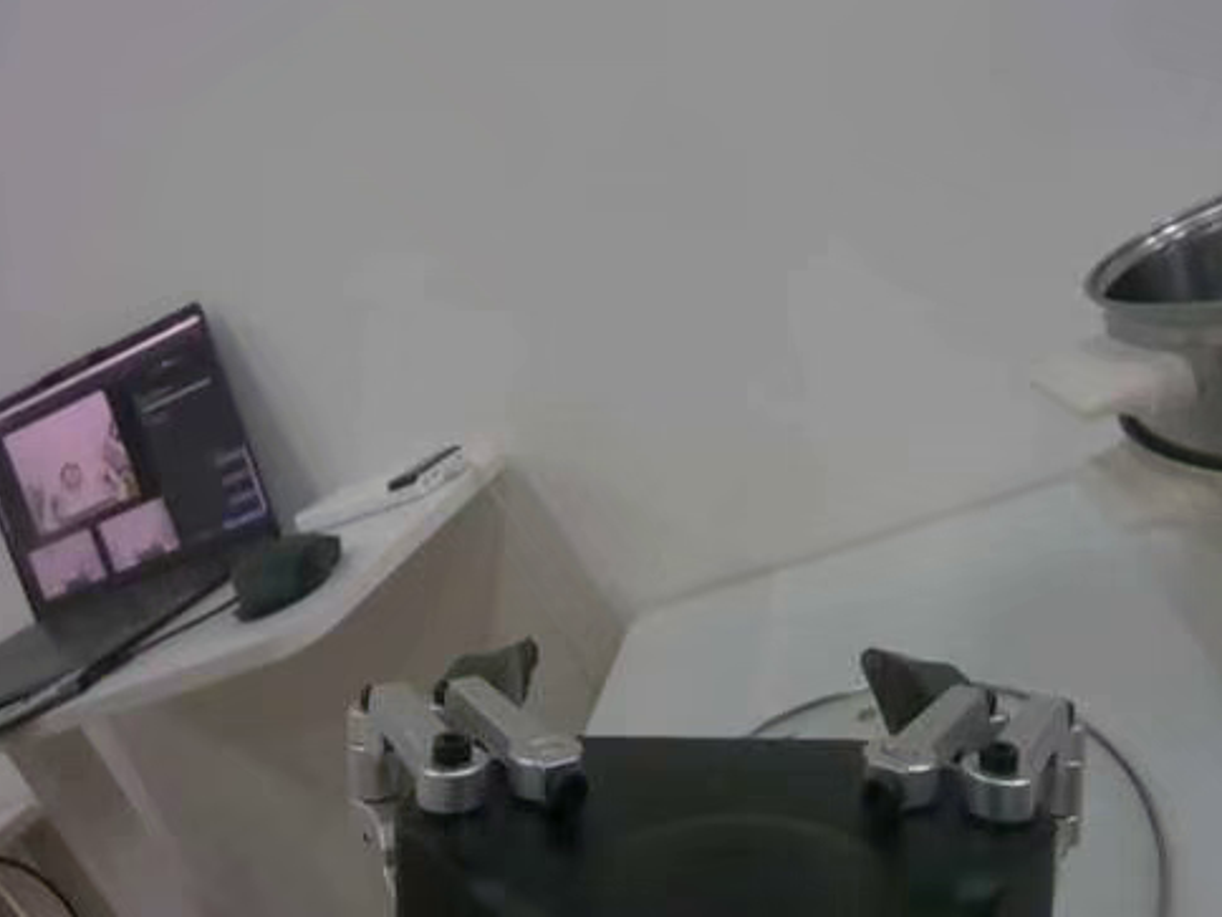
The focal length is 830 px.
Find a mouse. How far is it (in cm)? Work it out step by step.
Location: (281, 572)
Edge pixels: (237, 595), (339, 545)
Apparent span = √((339 - 237)² + (595 - 545)²) = 114 px
True span ≈ 7.7 cm
Depth = focal length · true span / apparent span = 830 · 7.7 / 114 = 56.1 cm
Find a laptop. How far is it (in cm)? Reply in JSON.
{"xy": [114, 461], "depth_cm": 88.7}
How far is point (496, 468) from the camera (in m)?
0.808
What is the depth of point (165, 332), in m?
0.852
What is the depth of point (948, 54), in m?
0.654
